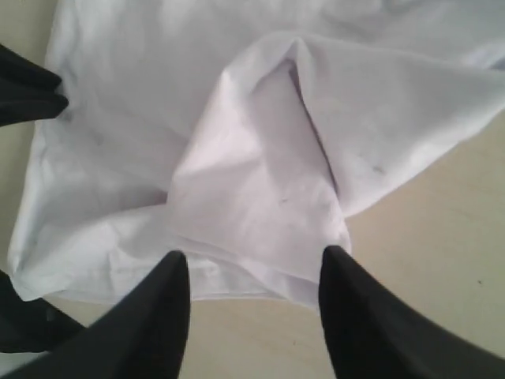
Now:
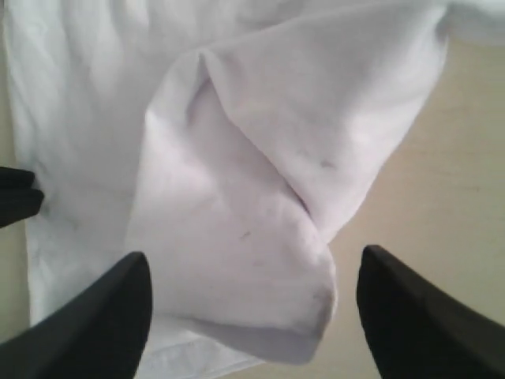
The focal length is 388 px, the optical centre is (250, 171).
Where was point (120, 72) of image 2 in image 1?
[189, 17]
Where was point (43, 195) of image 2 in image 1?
[67, 102]
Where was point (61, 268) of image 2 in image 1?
[66, 175]
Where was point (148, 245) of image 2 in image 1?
[193, 187]
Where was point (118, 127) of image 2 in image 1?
[171, 67]
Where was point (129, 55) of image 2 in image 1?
[203, 5]
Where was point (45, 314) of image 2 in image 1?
[36, 211]
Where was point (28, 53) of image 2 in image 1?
out of view
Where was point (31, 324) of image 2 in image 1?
[17, 216]
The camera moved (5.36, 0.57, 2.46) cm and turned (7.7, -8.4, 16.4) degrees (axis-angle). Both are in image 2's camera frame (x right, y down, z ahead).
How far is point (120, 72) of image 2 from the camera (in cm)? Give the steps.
In image 1: (189, 17)
Lens distortion: small
Without the rotation = (189, 17) rotated by (-7.7, 8.4, -16.4) degrees = (216, 90)
Parallax in x = 216 − 120 = 96 px
Pixels from centre = 216 − 250 = -34 px
Depth = (focal length × move right − pixels from centre × move ahead) ÷ parallax = (388 × 5.36 − (-34) × 2.46) ÷ 96 = (2079.68 − (-83.64)) ÷ 96 = 2163.32 ÷ 96 = 22.5 cm
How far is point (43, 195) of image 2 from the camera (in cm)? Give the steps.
In image 1: (67, 102)
Lens distortion: small
Without the rotation = (67, 102) rotated by (-7.7, 8.4, -16.4) degrees = (129, 200)
Parallax in x = 129 − 43 = 86 px
Pixels from centre = 129 − 250 = -121 px
Depth = (focal length × move right − pixels from centre × move ahead) ÷ parallax = (388 × 5.36 − (-121) × 2.46) ÷ 86 = (2079.68 − (-297.66)) ÷ 86 = 2377.34 ÷ 86 = 27.6 cm
